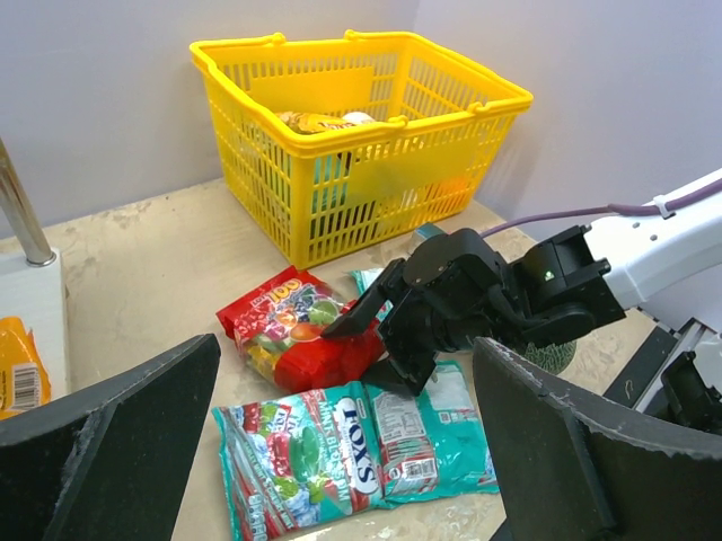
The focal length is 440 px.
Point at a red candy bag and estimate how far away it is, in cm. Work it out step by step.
Position in the image: (276, 324)
Edges: (254, 289), (352, 379)
Size in the image = √((352 - 254)² + (379 - 289)²) = 133 px
Physical size ≈ 16.9 cm
Distance = focal length × physical size / size in the image = 440 × 16.9 / 133 = 55.9 cm
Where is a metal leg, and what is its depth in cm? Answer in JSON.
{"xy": [16, 205], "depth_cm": 46.4}
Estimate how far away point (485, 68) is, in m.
0.754
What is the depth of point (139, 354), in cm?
52.5
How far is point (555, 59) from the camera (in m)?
0.732
